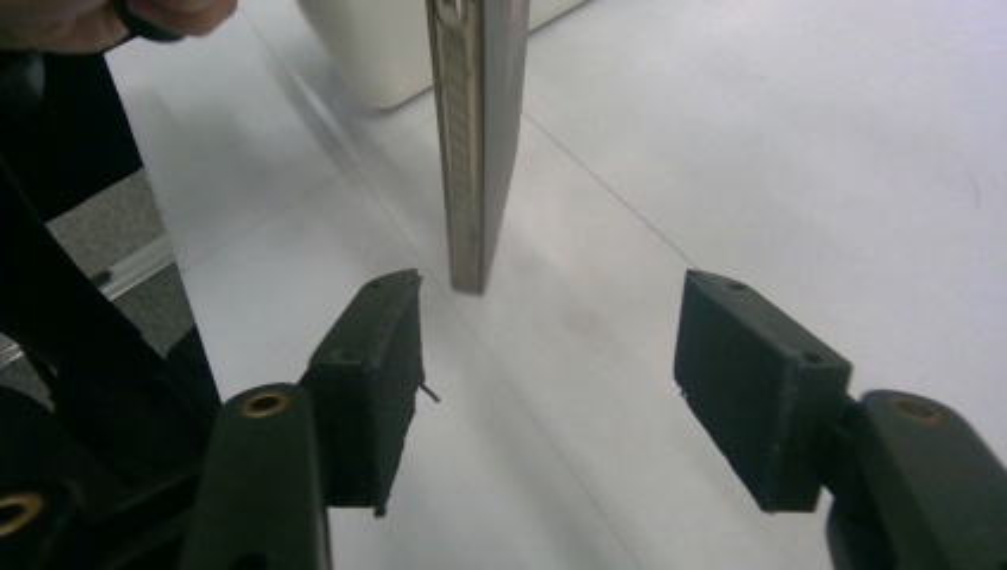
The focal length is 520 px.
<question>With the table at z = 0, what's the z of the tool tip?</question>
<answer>96 mm</answer>
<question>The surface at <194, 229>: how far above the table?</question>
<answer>0 mm</answer>
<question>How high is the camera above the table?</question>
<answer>197 mm</answer>
